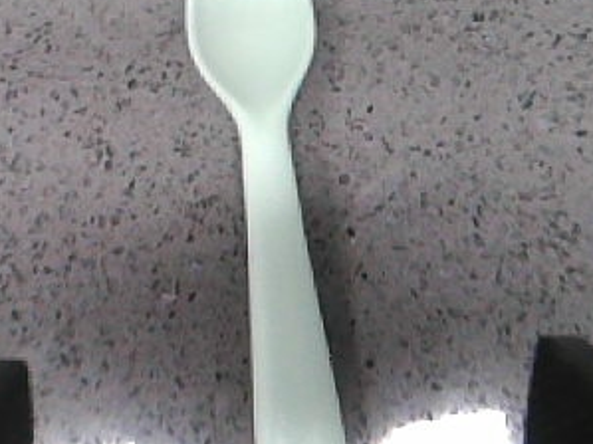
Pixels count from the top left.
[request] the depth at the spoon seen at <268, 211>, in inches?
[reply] 9.5 in, roughly.
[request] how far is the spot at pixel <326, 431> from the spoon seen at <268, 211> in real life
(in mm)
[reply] I'd say 55 mm.
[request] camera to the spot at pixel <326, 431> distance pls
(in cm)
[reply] Somewhere near 24.4 cm.
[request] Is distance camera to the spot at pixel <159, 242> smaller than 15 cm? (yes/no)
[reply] No.
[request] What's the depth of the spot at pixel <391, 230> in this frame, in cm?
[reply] That's 25.4 cm.
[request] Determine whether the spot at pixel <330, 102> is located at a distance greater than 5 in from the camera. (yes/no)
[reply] Yes.
